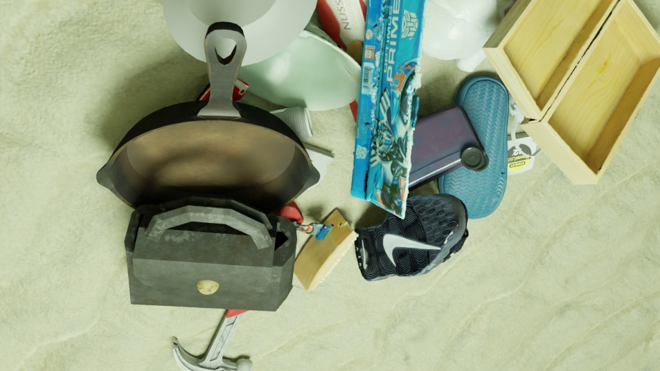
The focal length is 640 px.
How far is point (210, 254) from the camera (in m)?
0.72
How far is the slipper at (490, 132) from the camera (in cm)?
92.2
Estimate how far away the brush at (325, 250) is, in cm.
92.4
